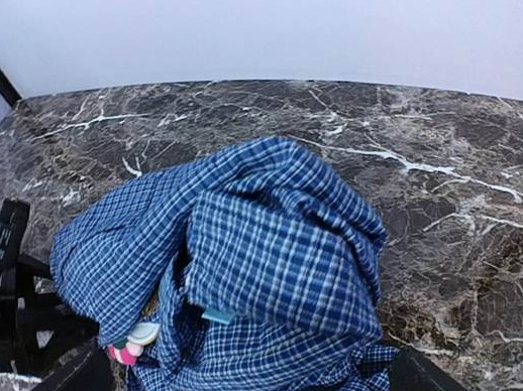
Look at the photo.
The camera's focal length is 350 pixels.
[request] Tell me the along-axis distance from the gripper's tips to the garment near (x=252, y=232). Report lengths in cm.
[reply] 8.0 cm
